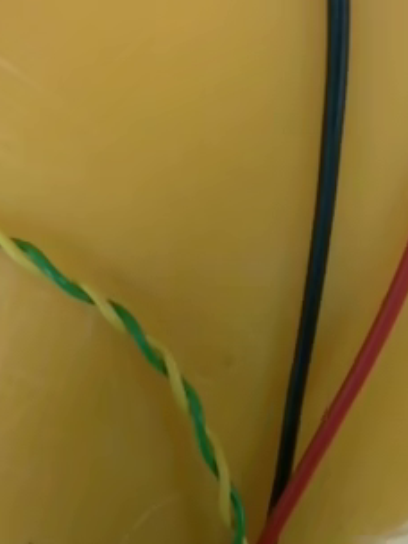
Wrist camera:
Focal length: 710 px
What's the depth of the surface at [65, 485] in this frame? 8.0 cm
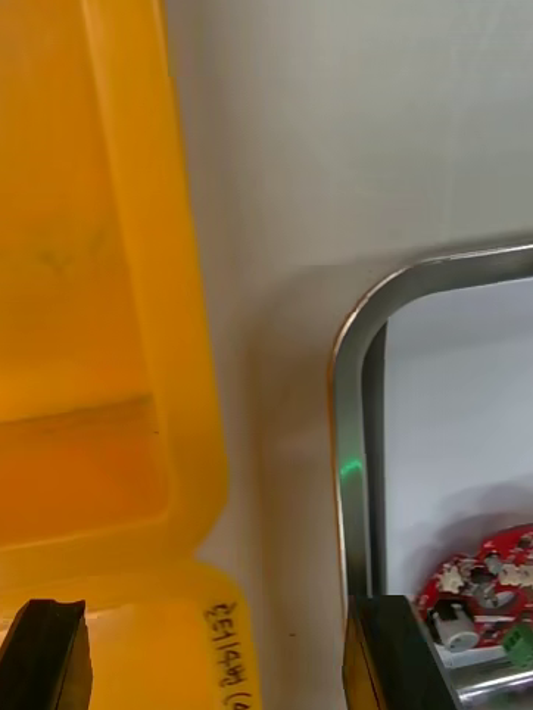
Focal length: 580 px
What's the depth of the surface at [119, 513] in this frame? 16.2 cm
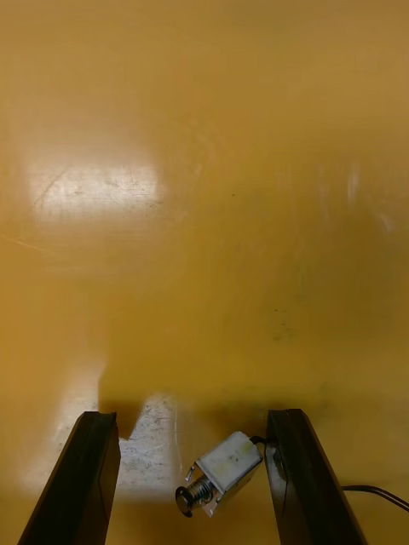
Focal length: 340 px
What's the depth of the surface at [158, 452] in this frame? 10.8 cm
